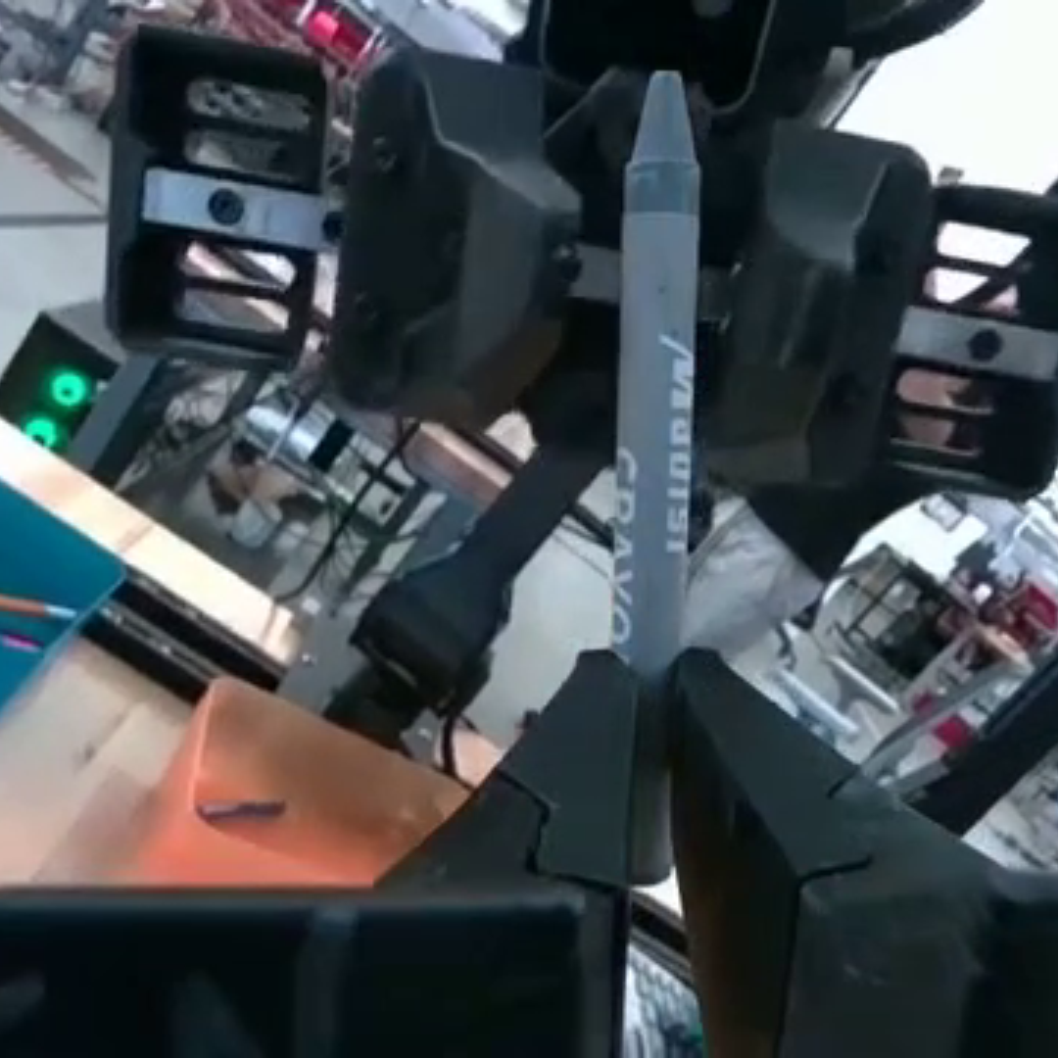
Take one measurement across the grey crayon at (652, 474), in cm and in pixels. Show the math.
Actual span ≈ 8.3 cm
Edge pixels: (640, 883), (665, 75)
Span in pixels = √((665 − 640)² + (883 − 75)²) = 808 px
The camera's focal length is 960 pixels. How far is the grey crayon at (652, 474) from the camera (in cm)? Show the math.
Distance from the camera = focal length × actual span / span in pixels = 960 × 8.3 / 808 = 9.9 cm
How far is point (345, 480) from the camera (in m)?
2.942
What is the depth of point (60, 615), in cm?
56.0
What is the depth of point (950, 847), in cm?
6.3
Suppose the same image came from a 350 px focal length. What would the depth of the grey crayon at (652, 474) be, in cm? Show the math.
Distance from the camera = focal length × actual span / span in pixels = 350 × 8.3 / 808 = 3.6 cm
